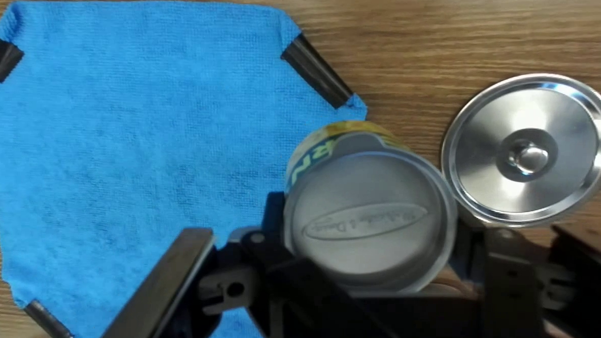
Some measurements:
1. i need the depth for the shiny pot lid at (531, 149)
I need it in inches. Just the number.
9.0
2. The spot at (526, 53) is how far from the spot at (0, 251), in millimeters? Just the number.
431
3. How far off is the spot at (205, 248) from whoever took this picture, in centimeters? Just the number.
11.1
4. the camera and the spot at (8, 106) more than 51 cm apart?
no
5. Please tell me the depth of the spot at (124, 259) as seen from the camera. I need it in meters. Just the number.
0.299
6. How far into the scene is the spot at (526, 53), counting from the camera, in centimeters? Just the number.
22.4
